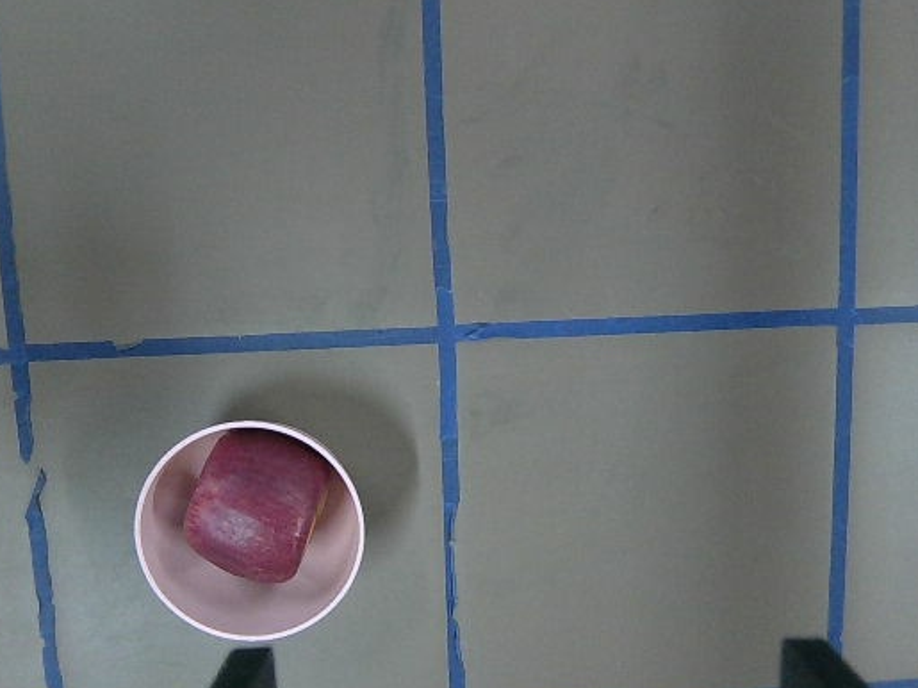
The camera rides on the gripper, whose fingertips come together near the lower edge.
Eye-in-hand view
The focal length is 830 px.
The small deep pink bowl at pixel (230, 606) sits 455 mm from the camera.
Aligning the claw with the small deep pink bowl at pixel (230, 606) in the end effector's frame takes 141 mm to the left and 106 mm down.
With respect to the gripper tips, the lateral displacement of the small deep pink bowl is 141 mm to the left.
